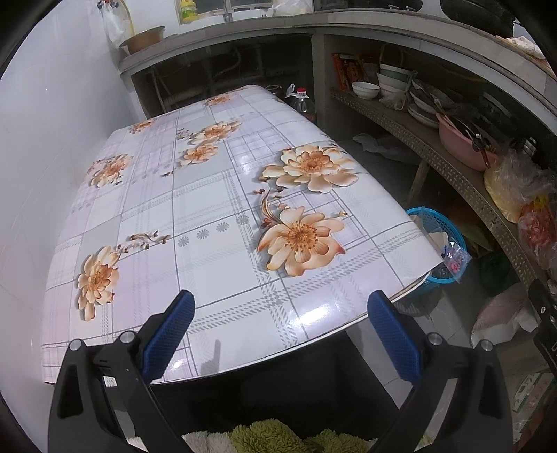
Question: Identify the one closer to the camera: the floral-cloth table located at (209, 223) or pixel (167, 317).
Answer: pixel (167, 317)

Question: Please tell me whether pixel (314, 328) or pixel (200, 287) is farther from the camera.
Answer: pixel (200, 287)

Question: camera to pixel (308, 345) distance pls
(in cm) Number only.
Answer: 15.4

